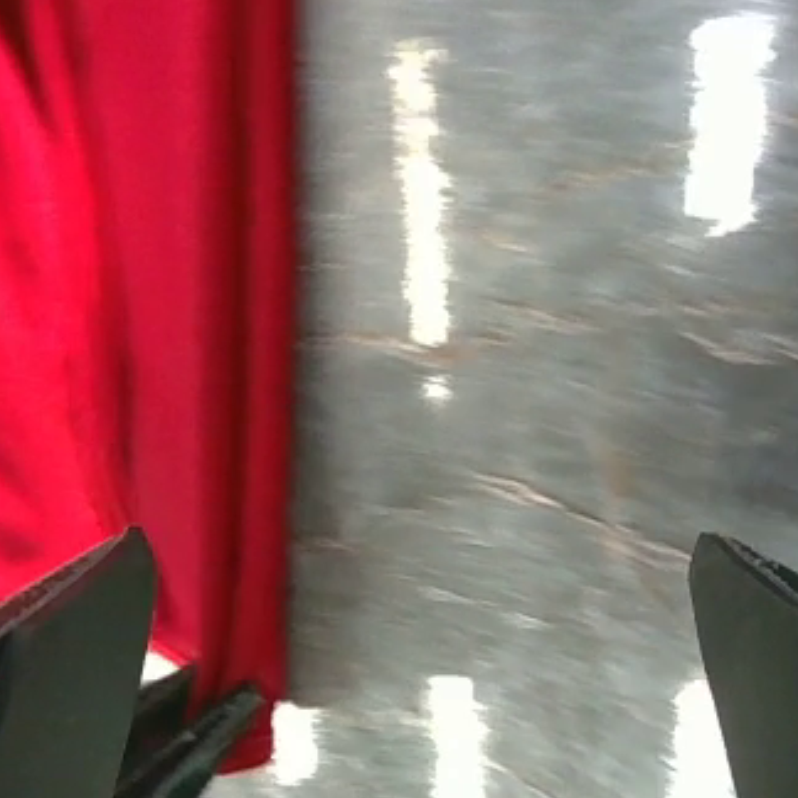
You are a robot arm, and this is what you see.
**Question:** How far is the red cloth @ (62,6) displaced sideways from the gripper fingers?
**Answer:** 79 millimetres to the left

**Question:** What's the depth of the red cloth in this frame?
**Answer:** 211 millimetres

